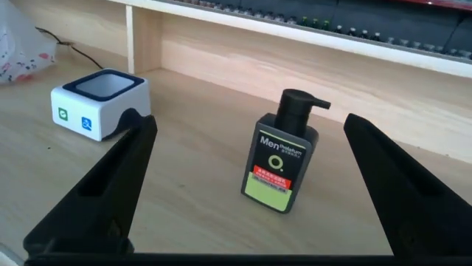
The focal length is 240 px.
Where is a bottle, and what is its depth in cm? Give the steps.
Location: (284, 137)
Endpoints: (253, 137), (309, 159)
Apparent size = sqrt((309 - 253)**2 + (159 - 137)**2) = 60 px
True size ~ 6.3 cm
Distance = focal length * true size / apparent size = 240 * 6.3 / 60 = 25.2 cm
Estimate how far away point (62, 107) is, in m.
0.34
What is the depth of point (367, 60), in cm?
47.7
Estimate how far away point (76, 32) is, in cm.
78.5
